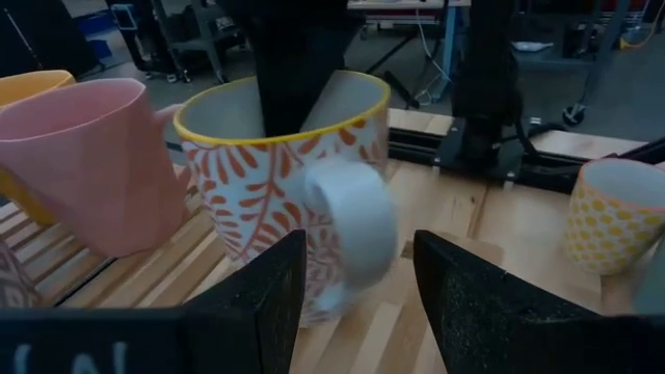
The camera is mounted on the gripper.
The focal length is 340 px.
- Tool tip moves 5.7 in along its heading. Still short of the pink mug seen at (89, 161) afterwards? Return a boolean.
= false
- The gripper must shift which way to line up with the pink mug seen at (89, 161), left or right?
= left
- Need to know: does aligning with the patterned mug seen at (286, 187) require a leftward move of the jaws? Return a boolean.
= true
